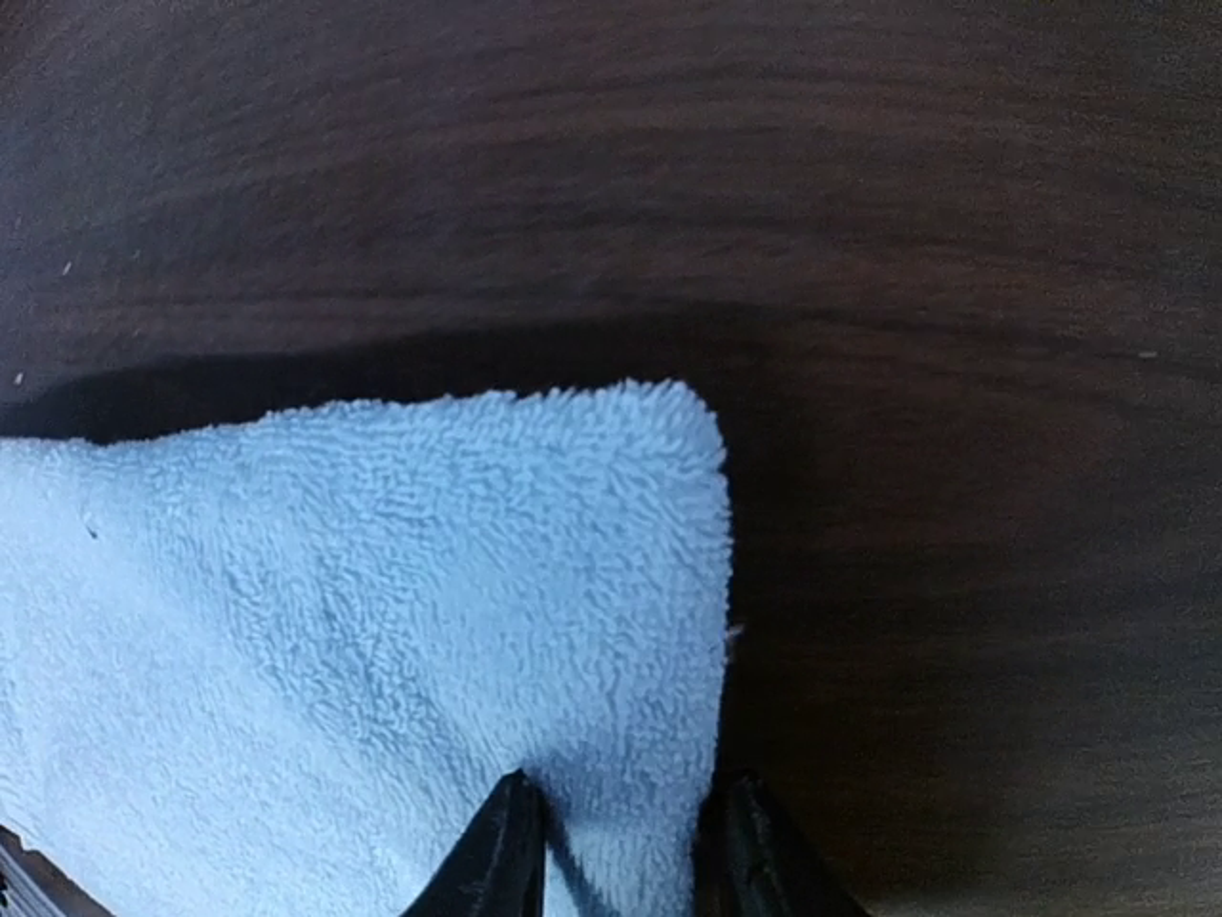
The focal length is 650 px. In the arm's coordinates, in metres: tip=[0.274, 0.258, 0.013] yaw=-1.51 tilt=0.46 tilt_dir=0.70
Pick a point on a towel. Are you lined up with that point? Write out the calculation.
Towel: pixel (291, 631)
Going straight down, the gripper lands at: (630, 801)
Gap right in the image ≈ -0.060 m
Gap up in the image ≈ 0.024 m
Image right, in the arm's axes = (cos(yaw), sin(yaw)) = (cos(-1.51), sin(-1.51)) = (0.061, -0.998)
Image up, in the arm's axes = (-sin(yaw), cos(yaw)) = (0.998, 0.061)
Move = gap right · image right + gap up · image up = -0.060 · (0.061, -0.998) + 0.024 · (0.998, 0.061) = (0.020, 0.061) m
Target = tip + move = (0.274, 0.258) + (0.020, 0.061) = (0.294, 0.319) m
Distance to move = √(0.020² + 0.061²) = 0.064 m
Lined up (within 0.02 m)? 0.064 ≥ 0.02, so no
